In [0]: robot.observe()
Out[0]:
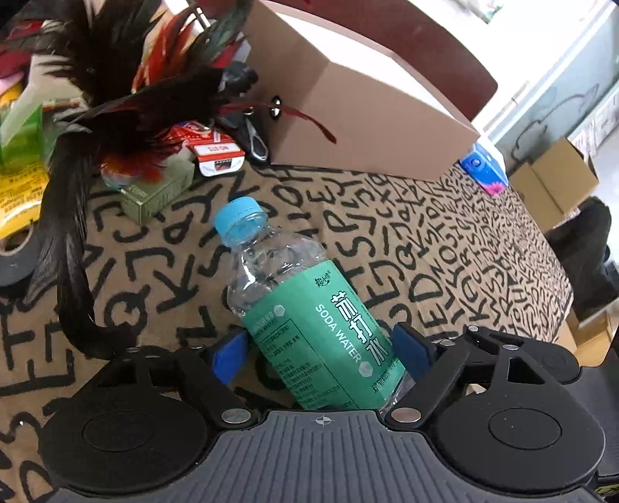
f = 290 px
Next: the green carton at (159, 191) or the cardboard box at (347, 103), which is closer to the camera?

The green carton

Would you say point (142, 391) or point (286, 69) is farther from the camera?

Point (286, 69)

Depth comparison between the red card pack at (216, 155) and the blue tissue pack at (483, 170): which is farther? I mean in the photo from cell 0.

The blue tissue pack

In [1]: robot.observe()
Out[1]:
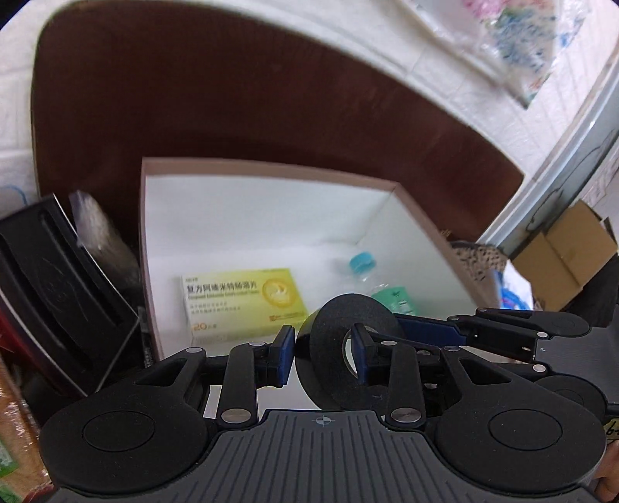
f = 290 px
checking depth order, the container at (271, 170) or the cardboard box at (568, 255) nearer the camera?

The container

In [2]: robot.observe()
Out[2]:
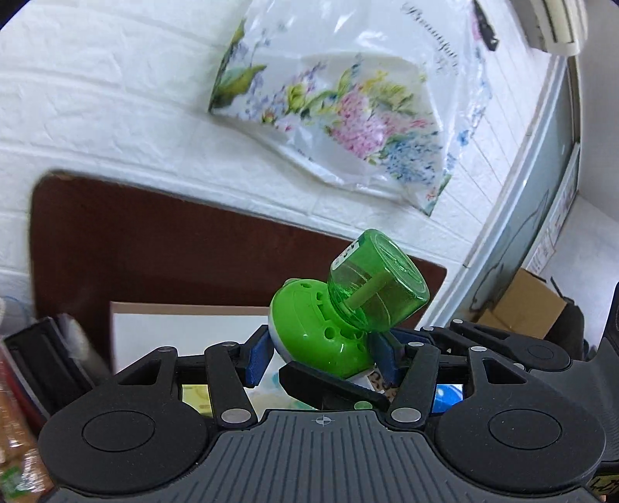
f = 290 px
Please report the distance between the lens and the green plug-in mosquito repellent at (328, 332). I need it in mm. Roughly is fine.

122 mm

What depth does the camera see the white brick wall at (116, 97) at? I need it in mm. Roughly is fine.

196 mm

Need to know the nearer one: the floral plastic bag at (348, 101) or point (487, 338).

Point (487, 338)

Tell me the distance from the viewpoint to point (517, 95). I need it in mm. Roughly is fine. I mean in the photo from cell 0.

745 mm

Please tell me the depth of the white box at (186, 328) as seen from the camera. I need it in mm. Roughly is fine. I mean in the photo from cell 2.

333 mm

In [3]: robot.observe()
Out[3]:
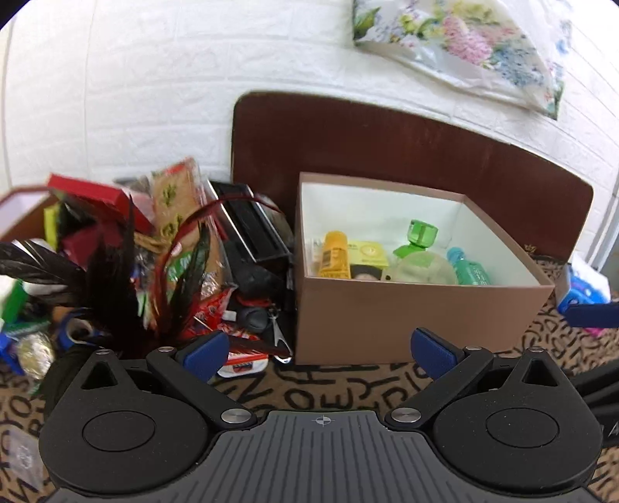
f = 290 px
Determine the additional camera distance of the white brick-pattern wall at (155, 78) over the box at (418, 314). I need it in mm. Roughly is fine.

100 mm

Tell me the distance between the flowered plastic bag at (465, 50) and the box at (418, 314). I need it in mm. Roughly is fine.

420 mm

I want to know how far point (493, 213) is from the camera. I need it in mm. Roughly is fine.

513 mm

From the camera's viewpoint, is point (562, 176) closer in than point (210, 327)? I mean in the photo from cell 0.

No

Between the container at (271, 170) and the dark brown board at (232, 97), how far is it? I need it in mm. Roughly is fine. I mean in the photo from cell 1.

76 mm

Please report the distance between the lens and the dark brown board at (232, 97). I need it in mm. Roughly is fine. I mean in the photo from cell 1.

207 mm

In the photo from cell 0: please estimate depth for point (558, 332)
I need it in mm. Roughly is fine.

417 mm

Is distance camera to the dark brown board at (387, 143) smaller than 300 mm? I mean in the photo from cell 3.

No

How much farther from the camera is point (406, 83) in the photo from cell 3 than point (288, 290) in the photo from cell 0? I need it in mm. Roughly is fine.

269 mm

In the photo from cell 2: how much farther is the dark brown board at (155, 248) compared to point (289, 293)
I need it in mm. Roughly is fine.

159 mm

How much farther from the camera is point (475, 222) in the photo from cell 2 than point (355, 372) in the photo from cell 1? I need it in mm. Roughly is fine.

653 mm

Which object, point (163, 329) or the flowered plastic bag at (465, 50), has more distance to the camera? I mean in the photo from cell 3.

The flowered plastic bag at (465, 50)

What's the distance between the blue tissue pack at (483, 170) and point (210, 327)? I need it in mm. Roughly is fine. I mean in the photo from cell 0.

631 mm

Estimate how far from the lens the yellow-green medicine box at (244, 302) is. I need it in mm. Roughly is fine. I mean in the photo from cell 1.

262 mm

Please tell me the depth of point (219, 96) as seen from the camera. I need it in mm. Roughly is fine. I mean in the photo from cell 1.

200 mm

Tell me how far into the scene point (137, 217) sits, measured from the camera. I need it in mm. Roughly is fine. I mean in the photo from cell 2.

264 mm

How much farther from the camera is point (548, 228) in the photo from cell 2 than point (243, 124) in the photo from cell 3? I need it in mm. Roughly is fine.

1048 mm

